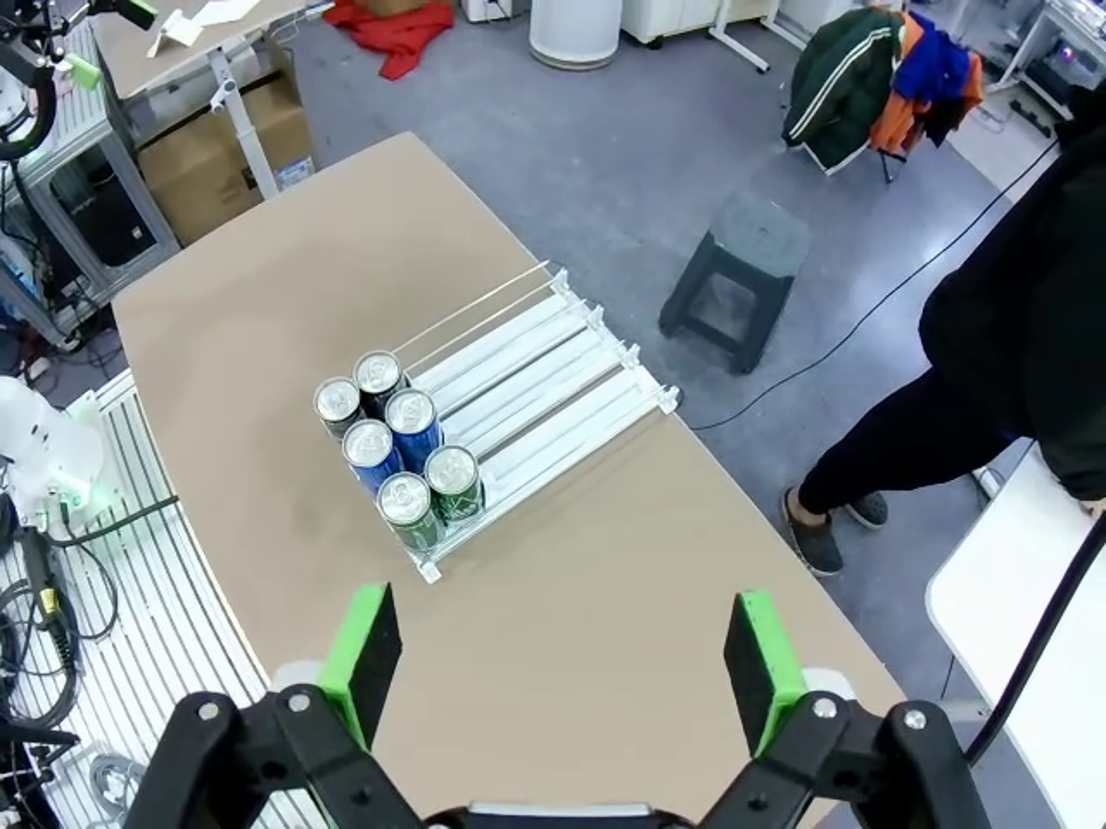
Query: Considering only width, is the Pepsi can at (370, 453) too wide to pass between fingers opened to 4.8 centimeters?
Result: Yes
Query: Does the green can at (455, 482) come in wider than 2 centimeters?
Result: Yes
